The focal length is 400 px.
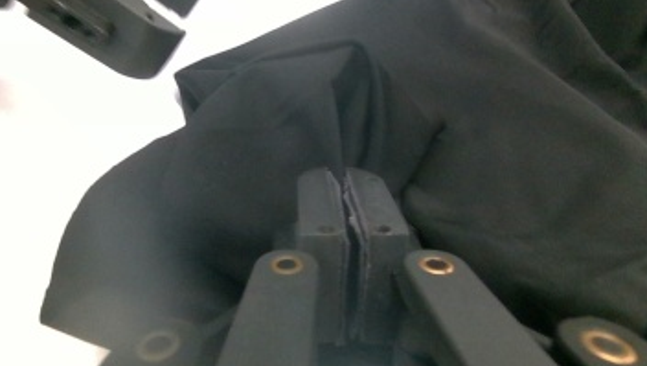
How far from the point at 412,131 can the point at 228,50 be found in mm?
90

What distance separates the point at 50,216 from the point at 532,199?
0.171m

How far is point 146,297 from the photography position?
0.119 meters

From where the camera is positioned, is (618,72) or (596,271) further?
(618,72)

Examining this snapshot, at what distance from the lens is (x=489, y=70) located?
178 mm

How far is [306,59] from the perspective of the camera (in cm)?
17.4

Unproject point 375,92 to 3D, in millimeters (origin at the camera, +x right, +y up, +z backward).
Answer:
(21, 37, -163)

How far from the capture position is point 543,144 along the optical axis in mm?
155

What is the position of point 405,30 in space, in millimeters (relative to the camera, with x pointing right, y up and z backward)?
(39, 73, -191)

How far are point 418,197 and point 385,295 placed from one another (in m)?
0.077

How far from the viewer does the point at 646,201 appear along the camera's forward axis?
0.136 meters

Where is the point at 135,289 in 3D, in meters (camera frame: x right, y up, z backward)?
(-0.058, -0.033, -0.121)

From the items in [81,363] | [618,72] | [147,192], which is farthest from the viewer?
[618,72]

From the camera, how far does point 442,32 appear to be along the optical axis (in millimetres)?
191

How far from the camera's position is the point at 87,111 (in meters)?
0.165

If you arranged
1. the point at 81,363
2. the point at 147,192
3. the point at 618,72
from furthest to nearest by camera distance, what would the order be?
the point at 618,72, the point at 147,192, the point at 81,363

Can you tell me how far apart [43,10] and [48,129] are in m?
0.061

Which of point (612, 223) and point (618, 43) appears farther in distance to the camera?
point (618, 43)

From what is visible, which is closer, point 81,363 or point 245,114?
point 81,363

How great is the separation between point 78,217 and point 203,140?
0.052 meters

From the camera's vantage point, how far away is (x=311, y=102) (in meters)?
0.160

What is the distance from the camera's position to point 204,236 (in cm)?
13.5

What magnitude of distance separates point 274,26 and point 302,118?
74mm
